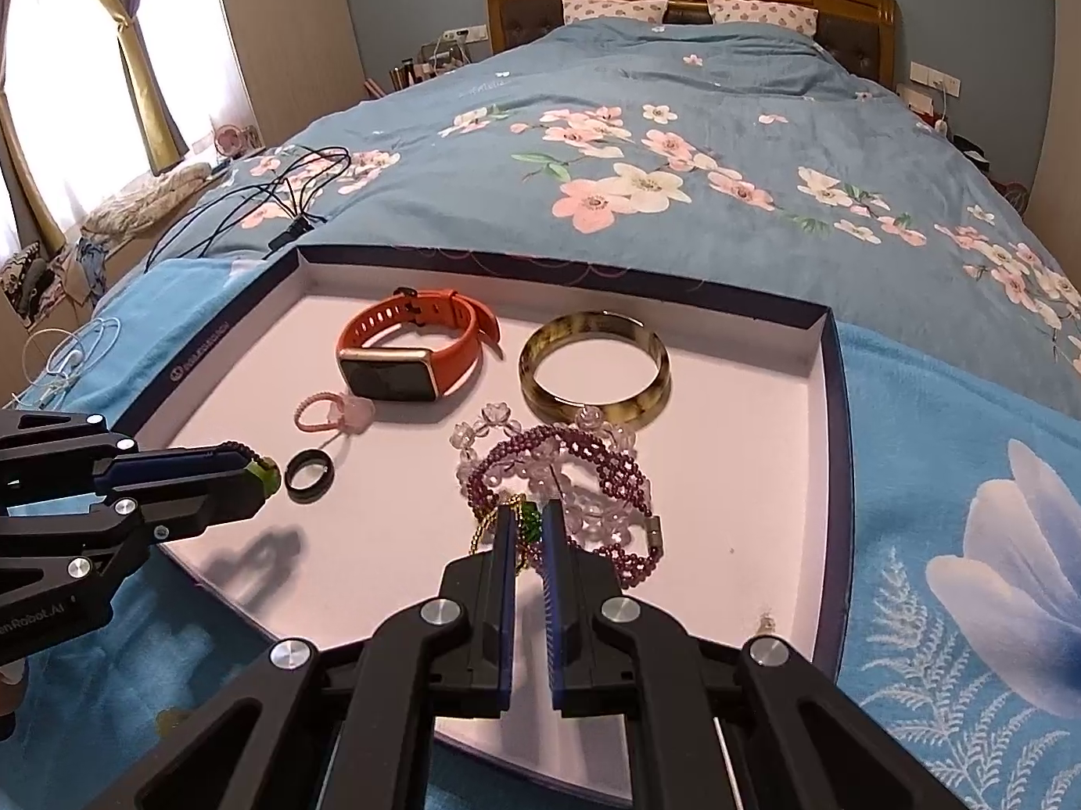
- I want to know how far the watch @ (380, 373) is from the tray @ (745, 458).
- 146 mm
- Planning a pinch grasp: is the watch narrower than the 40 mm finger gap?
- no
